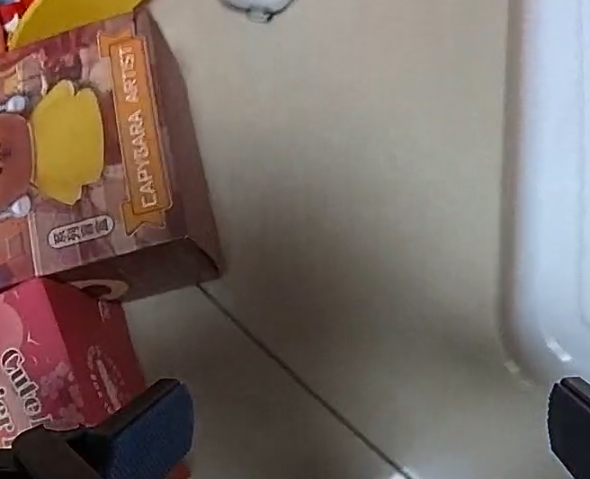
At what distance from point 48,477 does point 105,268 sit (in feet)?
0.398

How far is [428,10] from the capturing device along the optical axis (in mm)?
274

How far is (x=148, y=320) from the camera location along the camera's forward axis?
0.249m

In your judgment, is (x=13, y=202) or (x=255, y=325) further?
(x=255, y=325)

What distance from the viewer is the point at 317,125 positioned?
26.3 cm

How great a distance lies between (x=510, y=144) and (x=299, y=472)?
14.8cm

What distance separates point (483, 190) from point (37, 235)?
163 millimetres

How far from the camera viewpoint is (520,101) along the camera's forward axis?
9.76 inches

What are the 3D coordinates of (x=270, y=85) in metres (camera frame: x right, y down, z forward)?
(-0.011, -0.062, 0.269)

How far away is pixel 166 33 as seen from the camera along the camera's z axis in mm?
278

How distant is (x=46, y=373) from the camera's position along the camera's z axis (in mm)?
177

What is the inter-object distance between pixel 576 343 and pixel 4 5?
0.252 meters

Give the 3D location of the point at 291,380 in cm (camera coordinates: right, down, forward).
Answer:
(-0.2, 5.1, 24.1)

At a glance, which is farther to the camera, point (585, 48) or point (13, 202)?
point (585, 48)

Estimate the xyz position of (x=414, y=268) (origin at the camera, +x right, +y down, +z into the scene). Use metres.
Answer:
(0.044, 0.011, 0.248)

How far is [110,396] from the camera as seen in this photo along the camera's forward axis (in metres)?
0.196

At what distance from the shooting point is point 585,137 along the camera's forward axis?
238 millimetres

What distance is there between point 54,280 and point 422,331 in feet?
0.426

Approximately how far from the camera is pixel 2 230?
19.4cm

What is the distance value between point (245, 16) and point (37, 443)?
224 millimetres

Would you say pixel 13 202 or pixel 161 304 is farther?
pixel 161 304
